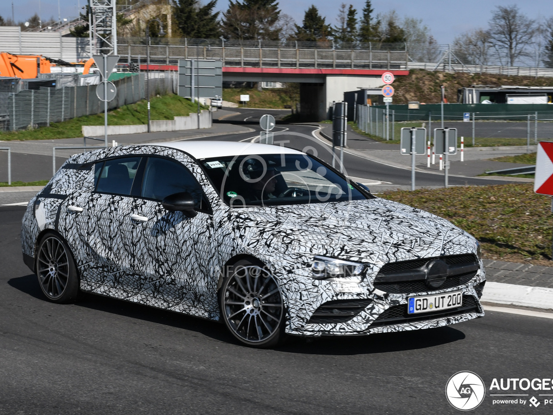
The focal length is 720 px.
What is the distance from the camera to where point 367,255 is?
16.7 feet

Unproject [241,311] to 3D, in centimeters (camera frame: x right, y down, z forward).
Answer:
(-27, 80, 557)

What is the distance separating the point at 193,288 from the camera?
5931 mm

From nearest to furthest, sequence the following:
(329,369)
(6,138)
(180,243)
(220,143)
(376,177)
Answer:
1. (329,369)
2. (180,243)
3. (220,143)
4. (376,177)
5. (6,138)

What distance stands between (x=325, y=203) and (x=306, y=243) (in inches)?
41.6

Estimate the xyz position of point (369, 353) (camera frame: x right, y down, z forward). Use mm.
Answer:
(707, 1110, 5444)

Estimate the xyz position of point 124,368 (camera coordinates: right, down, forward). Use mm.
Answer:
(-1086, 1149, 5128)

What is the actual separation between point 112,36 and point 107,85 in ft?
146

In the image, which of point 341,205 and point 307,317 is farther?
point 341,205

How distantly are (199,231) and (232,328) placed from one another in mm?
855

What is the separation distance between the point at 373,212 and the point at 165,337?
202cm

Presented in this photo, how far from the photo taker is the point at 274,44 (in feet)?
241

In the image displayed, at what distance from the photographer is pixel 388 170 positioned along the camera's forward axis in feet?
99.8

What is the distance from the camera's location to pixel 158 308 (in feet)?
20.7

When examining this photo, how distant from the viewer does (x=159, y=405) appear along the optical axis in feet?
14.3

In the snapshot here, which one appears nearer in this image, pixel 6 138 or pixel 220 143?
pixel 220 143

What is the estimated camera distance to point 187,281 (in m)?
5.98

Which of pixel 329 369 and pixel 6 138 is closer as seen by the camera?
pixel 329 369

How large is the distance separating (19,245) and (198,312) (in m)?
6.05

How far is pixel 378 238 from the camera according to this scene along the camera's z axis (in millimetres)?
5280

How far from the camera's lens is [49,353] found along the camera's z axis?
18.1 ft

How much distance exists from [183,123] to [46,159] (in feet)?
85.8

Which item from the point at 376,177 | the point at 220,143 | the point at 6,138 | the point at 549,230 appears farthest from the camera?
the point at 6,138
